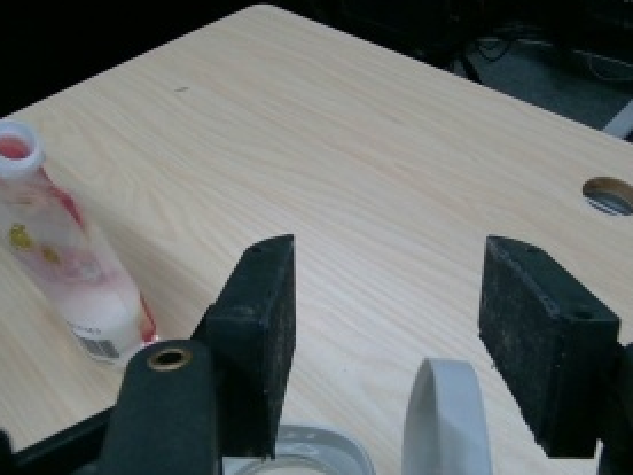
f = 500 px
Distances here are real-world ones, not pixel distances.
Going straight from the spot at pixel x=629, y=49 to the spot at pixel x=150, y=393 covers 82.2 inches.
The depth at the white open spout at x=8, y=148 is 7.7 inches.
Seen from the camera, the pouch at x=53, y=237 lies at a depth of 9.6 inches.
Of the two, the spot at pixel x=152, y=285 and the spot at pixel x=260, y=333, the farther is the spot at pixel x=152, y=285.
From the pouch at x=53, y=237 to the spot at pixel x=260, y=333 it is 8.2 inches.
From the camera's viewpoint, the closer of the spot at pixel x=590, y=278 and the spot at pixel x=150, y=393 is the spot at pixel x=150, y=393.
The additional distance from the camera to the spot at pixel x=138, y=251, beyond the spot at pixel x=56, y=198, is 7.5 inches.
